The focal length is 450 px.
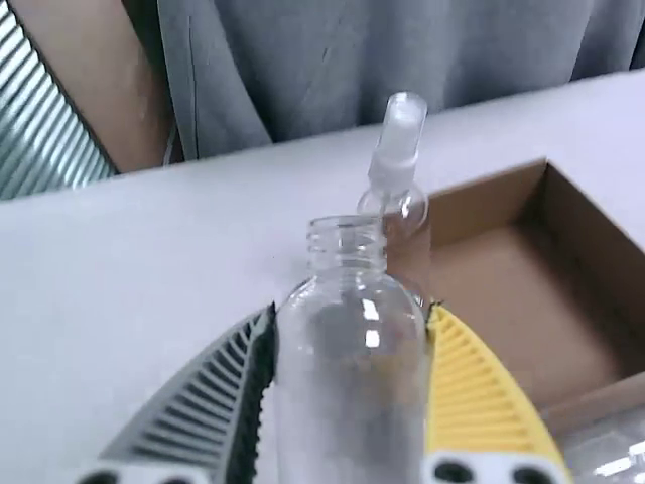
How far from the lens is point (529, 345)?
0.31 m

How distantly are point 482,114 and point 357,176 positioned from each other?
0.16m

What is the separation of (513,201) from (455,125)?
15.6cm

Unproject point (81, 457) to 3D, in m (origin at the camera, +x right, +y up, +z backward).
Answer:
(-0.164, -0.144, -0.308)

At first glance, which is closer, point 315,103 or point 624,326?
point 624,326

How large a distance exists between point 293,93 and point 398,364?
44.7cm

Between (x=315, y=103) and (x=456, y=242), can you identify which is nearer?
(x=456, y=242)

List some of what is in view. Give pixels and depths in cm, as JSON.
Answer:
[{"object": "uncapped bottle", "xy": [349, 403], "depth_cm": 11.4}]

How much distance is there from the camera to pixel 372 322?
11.4 centimetres

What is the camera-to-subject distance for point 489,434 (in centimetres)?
7.8

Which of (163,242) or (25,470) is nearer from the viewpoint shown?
(25,470)

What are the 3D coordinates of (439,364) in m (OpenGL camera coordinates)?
(0.025, -0.027, -0.100)

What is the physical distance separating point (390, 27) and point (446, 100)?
10.8cm

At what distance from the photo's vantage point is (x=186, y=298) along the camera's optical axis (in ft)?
1.26

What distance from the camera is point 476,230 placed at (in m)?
0.37

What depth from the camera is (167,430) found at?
8.2 centimetres

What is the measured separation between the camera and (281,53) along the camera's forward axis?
47.7 centimetres

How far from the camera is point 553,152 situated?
1.411 ft
